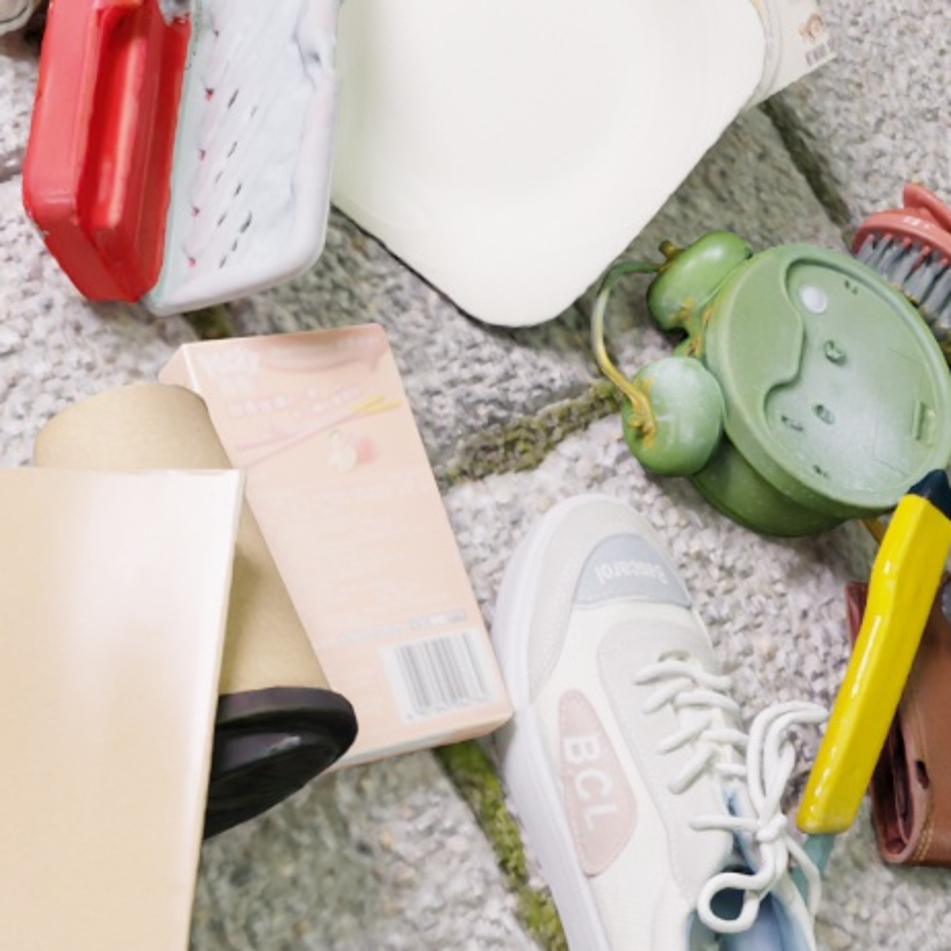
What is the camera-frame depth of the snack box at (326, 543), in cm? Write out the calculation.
Edges: (263, 336), (408, 753)
True size across the line of sight ≈ 15.7 cm
Apparent size = √((408 - 263)² + (753 - 336)²) = 441 px
Focal length ≈ 1890 px
Distance = focal length × true size / apparent size = 1890 × 15.7 / 441 = 67.3 cm
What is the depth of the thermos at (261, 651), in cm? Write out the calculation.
Edges: (100, 391), (287, 798)
True size across the line of sight ≈ 14.3 cm
Apparent size = √((287 - 100)² + (798 - 391)²) = 448 px
Distance = focal length × true size / apparent size = 1890 × 14.3 / 448 = 60.3 cm
